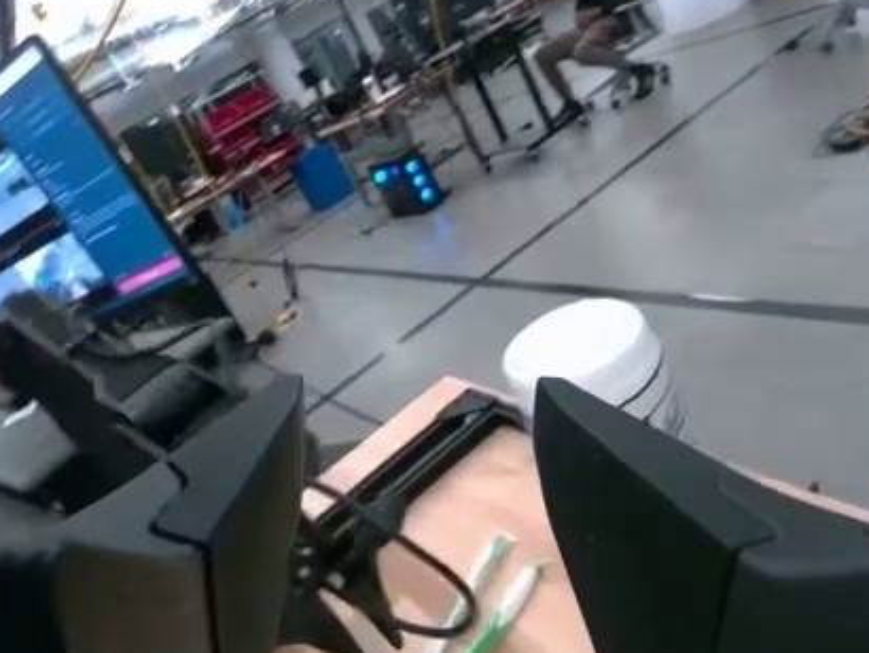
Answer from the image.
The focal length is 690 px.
How far does the arm still need to advance before the fingertips are even with the white Lysol wipes canister at <592, 344>? Tell me briefly.

33.4 cm from the fingertips.

State the lateral offset of the white Lysol wipes canister at <592, 344> with respect to the gripper tips. Tell me briefly.

Probably 15.1 cm right.

